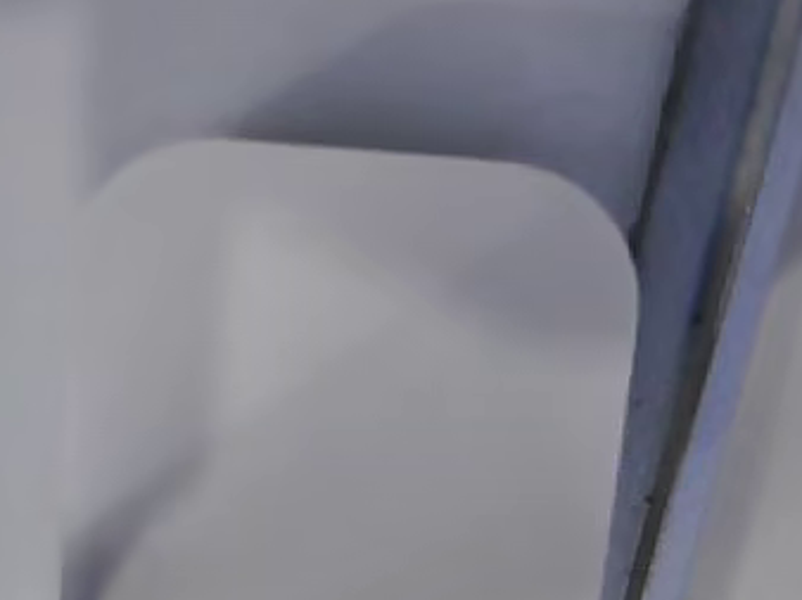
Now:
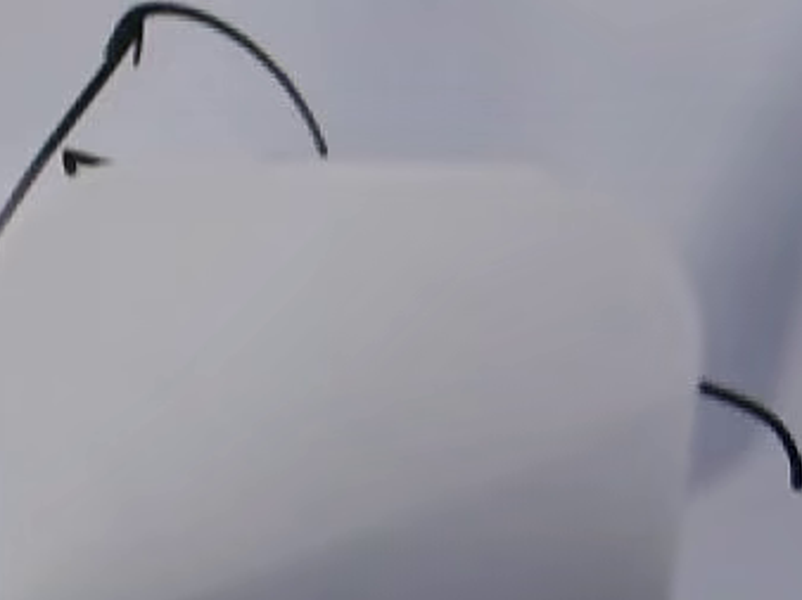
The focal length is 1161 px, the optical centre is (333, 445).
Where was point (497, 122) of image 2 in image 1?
out of view
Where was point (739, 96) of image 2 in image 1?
out of view
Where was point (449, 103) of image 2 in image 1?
out of view
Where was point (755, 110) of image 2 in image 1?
out of view
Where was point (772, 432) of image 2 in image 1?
out of view
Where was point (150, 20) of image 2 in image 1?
out of view
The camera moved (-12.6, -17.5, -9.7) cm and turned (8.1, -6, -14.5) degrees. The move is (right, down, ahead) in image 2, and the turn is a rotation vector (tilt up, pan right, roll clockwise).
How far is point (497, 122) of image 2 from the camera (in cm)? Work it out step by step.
In image 1: out of view, so can't triangulate
Depth ≈ 23.2 cm
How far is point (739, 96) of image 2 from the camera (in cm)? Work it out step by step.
In image 1: out of view, so can't triangulate
Depth ≈ 22.4 cm
